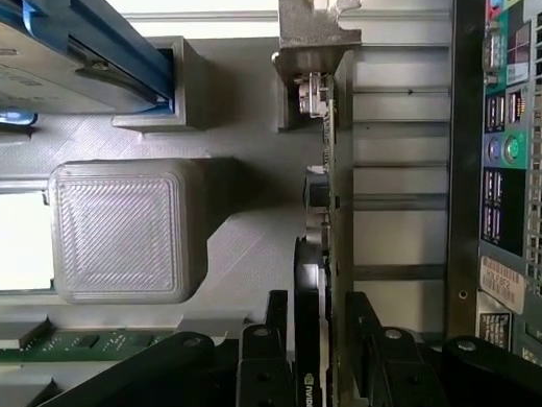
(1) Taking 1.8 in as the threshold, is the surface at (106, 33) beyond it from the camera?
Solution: Yes
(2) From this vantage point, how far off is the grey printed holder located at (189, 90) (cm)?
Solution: 18.3 cm
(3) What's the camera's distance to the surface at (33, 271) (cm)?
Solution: 21.2 cm
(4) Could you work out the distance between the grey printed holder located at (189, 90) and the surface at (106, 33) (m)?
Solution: 0.069 m
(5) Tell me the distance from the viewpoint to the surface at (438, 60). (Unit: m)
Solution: 0.215 m
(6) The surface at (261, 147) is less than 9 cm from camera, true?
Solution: No
